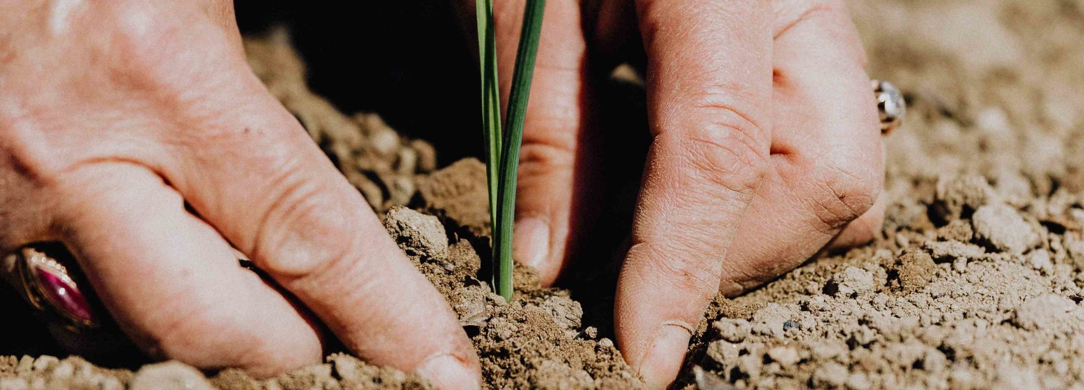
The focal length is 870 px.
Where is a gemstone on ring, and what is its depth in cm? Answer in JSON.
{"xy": [54, 289], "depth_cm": 12.8}
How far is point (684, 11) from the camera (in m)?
0.156
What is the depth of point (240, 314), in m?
0.127
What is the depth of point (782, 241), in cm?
16.2
